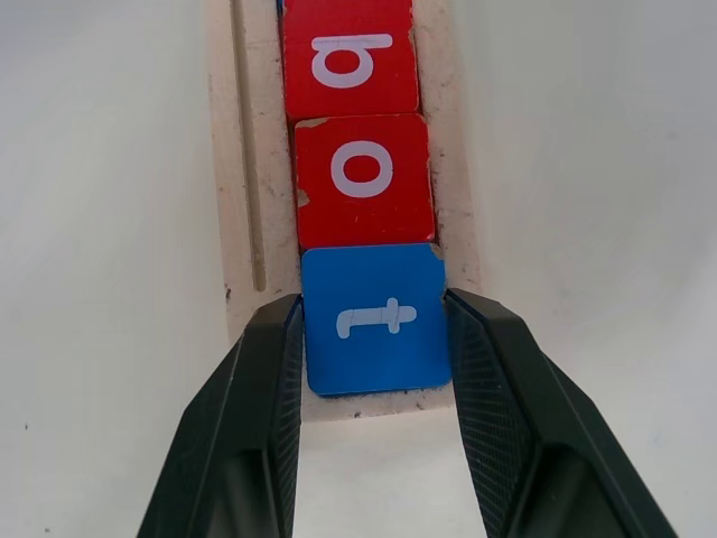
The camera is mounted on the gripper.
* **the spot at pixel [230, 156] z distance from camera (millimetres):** 110
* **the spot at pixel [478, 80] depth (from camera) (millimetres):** 124
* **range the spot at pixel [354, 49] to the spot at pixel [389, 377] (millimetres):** 76
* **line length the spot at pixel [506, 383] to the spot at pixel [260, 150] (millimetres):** 79
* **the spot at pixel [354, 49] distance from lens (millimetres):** 104
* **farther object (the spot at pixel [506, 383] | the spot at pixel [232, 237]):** spot at pixel [232, 237]
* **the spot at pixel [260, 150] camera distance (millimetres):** 110
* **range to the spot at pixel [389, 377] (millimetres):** 95
